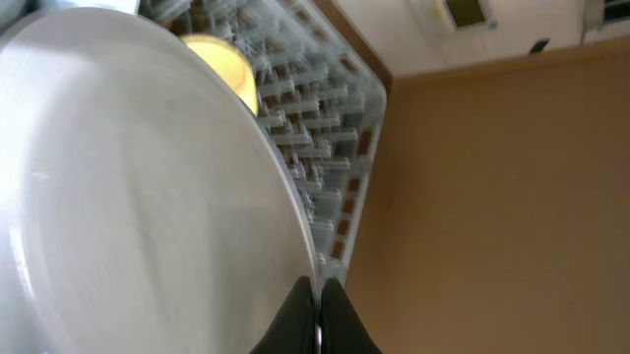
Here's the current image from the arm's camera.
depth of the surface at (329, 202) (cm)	57
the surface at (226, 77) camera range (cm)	34
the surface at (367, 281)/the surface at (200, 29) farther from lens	surface at (367, 281)
